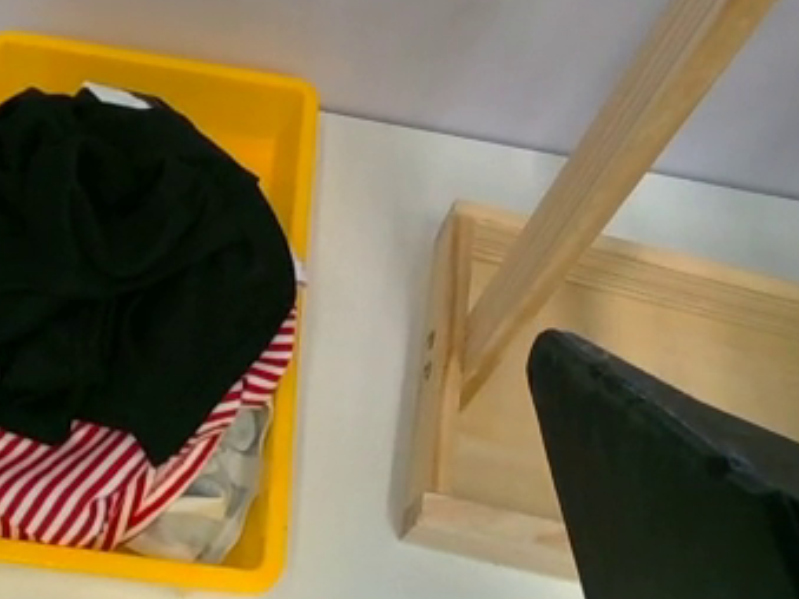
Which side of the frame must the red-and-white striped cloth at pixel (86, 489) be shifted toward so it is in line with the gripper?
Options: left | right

right

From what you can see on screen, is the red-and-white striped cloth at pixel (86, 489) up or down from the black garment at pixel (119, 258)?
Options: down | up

down

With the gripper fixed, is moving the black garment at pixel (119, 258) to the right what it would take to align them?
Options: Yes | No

Yes

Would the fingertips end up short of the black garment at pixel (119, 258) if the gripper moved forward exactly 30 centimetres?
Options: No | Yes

No

